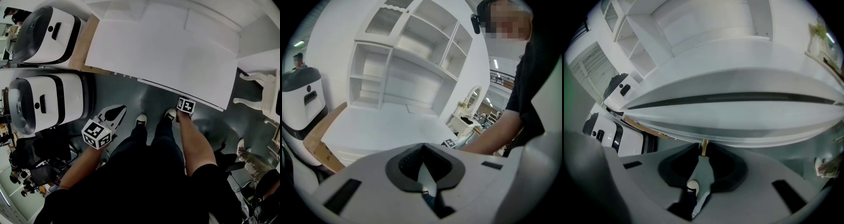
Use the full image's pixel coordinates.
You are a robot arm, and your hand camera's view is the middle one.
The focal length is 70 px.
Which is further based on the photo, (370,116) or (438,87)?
(438,87)

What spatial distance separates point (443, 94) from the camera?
825 millimetres

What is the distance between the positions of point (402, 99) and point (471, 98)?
1890 millimetres

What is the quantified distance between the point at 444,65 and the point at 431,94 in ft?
1.398

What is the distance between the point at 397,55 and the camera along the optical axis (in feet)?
1.563

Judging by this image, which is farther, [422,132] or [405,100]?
[405,100]

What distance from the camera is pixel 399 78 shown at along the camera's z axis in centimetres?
64.7

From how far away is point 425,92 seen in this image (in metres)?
0.845

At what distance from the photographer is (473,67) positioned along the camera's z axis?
35.19 inches

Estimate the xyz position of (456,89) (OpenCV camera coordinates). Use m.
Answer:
(0.583, -0.385, 1.021)

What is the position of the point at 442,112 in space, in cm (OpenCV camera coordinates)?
(25.5, 0.8, 81.5)

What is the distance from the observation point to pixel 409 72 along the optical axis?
64.6 centimetres

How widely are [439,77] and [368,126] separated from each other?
90.8cm

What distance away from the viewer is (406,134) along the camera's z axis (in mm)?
424

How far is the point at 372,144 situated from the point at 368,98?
1.758 ft

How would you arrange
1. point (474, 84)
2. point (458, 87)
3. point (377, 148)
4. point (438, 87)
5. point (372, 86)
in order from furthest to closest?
1. point (474, 84)
2. point (458, 87)
3. point (438, 87)
4. point (372, 86)
5. point (377, 148)

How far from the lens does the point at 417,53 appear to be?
56.6 centimetres

